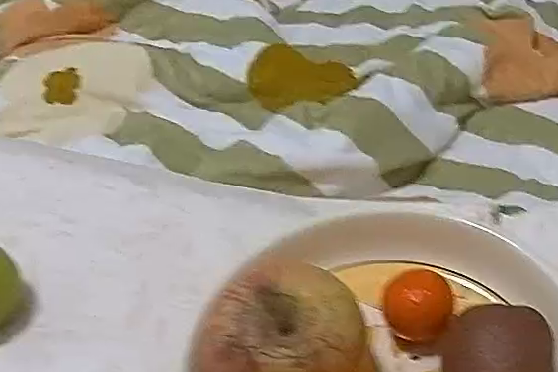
Query: Starting your eye at the small orange at (417, 305) in the image and moving it to the red apple at (285, 337), does your gaze move left or right?
Result: left
Query: Packing a shelf left to right in the order shown in the photo, does the small orange at (417, 305) go in after or before the red apple at (285, 337)?
Result: after
